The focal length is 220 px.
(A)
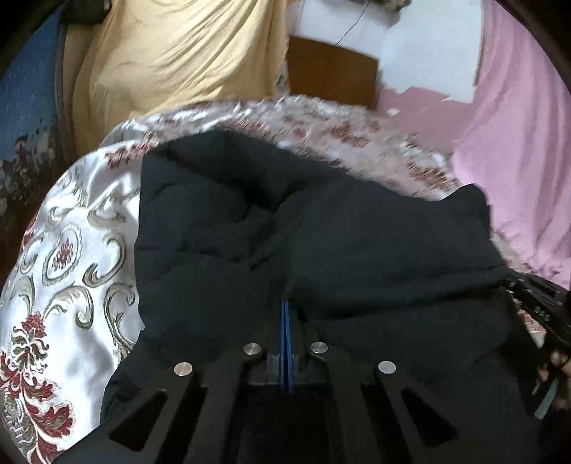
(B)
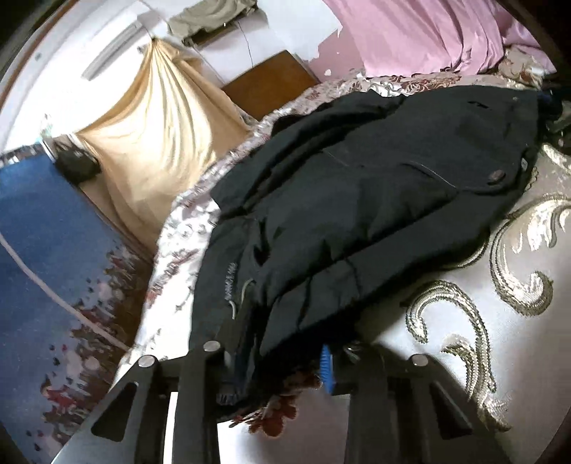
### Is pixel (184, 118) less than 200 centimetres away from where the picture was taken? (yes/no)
yes

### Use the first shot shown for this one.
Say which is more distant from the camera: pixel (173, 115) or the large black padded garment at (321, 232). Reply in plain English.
Out of pixel (173, 115) and the large black padded garment at (321, 232), the one further from the camera is pixel (173, 115).

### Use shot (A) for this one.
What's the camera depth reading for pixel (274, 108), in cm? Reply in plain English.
The photo places pixel (274, 108) at a depth of 88.7 centimetres.

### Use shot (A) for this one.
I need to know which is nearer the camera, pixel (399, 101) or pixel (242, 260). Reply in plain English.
The nearer to the camera, of pixel (399, 101) and pixel (242, 260), is pixel (242, 260).

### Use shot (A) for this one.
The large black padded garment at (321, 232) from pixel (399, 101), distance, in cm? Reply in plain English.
Straight-line distance, the large black padded garment at (321, 232) to pixel (399, 101): 163.7 centimetres.

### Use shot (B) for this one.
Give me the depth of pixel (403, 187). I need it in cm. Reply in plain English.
Judging by eye, pixel (403, 187) is 11.1 centimetres from the camera.

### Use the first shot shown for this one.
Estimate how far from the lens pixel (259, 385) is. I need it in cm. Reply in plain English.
Along the camera's viewing axis, pixel (259, 385) is 6.2 centimetres out.

